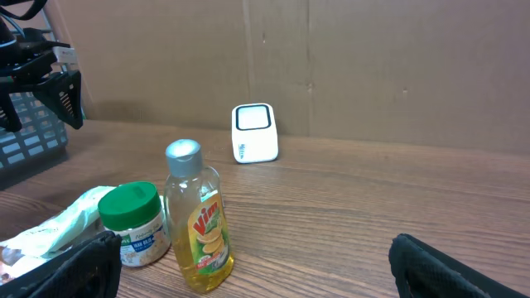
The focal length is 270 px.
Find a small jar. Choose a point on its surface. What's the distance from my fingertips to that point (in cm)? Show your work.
Where the fingertips would meet: at (262, 246), depth ≈ 9.5 cm
Small jar: at (129, 206), depth ≈ 29.9 cm
Forward = object depth − fingertip depth = 29.9 − 9.5 = 20.4 cm
Right of the fingertips ≈ -14.8 cm
Down from the fingertips ≈ 3.1 cm
Straight-line distance = √(forward² + right² + down²) = √(20.4² + (-14.8)² + 3.1²) = 25.4 cm
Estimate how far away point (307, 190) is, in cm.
44.4
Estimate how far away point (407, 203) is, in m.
0.40
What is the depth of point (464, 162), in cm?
48.4
